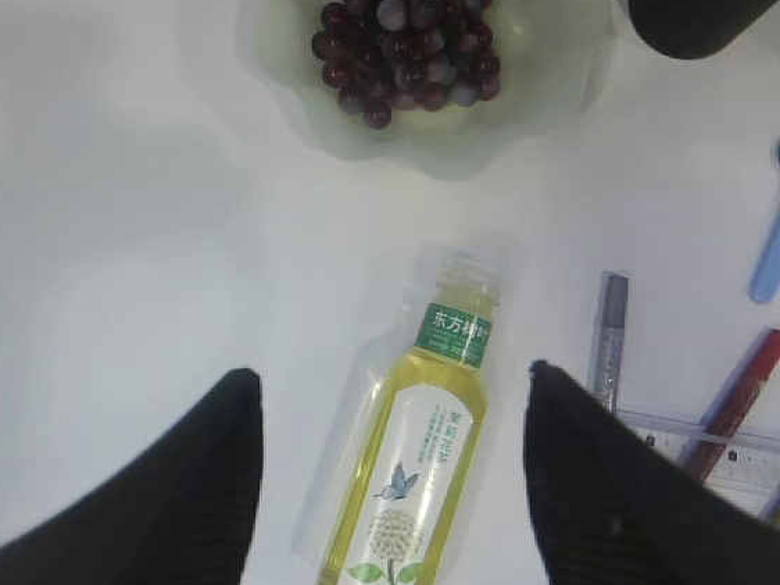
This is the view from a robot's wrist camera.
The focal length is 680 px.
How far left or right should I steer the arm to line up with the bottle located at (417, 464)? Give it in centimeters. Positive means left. -1.5
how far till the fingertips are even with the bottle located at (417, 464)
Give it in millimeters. 195
